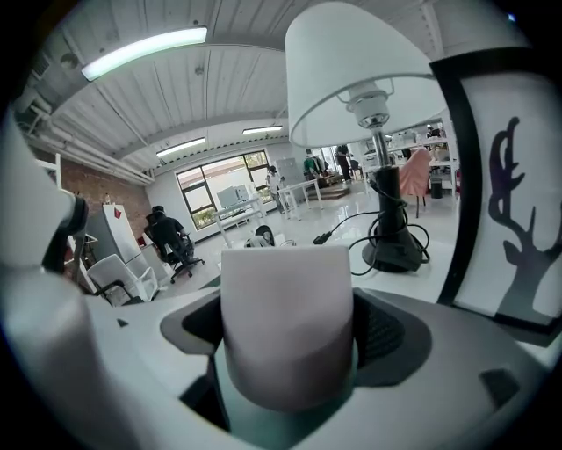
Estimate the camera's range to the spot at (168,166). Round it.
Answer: 3.2m
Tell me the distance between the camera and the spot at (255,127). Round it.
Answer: 3.4m
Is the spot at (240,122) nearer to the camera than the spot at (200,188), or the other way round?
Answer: The spot at (240,122)
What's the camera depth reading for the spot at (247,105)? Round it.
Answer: 2.3m
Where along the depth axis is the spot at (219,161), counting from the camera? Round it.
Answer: 4.2m
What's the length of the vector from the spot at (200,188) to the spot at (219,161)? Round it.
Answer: 1.2m
